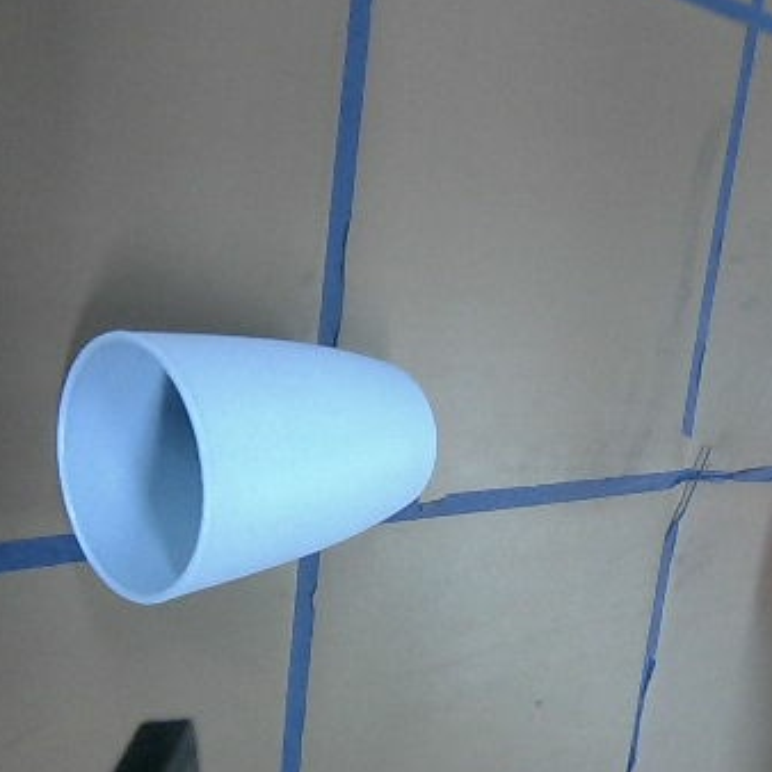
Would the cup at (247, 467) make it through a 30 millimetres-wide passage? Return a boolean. False
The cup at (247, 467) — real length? That's around 12.1 centimetres.
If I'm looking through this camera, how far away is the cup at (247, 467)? 29.2 centimetres or so.
